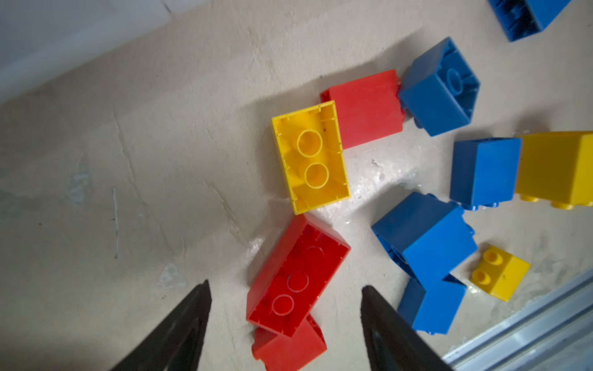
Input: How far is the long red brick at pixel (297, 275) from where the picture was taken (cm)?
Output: 12.1
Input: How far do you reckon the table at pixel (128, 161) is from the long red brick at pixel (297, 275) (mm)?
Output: 113
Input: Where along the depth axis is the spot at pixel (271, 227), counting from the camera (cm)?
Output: 13.6
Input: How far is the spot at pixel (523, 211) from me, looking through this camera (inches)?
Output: 6.3
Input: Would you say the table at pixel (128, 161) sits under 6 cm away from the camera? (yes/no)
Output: no
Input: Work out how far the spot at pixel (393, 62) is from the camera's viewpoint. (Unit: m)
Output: 0.126
